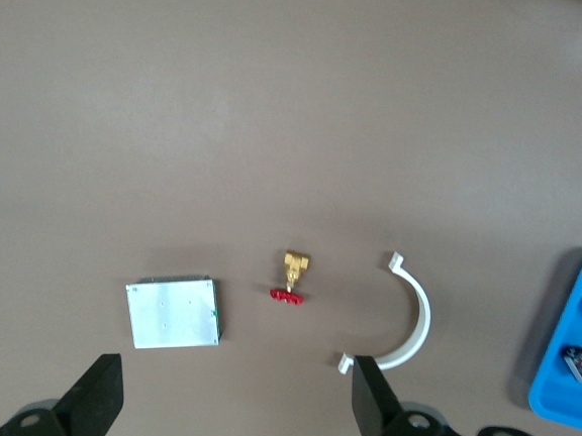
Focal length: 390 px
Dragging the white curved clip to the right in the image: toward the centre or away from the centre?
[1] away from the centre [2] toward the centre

[1] away from the centre

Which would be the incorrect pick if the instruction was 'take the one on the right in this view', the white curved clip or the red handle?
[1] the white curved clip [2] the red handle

[2] the red handle

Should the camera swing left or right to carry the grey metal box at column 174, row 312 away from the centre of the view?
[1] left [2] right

[2] right

